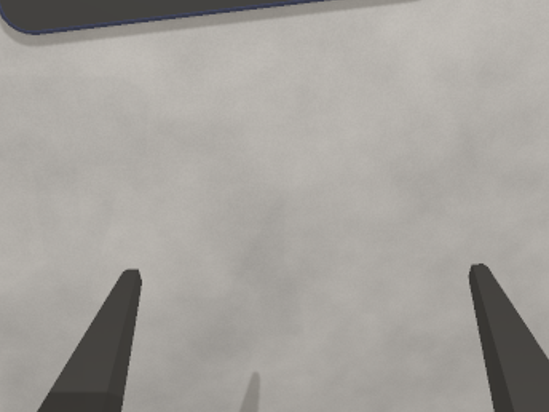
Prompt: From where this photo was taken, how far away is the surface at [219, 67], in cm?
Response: Roughly 25.4 cm from the viewpoint.

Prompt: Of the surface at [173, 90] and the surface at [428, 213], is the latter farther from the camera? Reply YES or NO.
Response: YES

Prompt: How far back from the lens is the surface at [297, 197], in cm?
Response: The camera is 28.7 cm from the surface at [297, 197].

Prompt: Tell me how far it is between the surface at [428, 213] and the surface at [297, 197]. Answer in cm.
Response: Somewhere around 5.9 cm.

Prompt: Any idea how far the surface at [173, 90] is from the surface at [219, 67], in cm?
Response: That's roughly 1.9 cm.

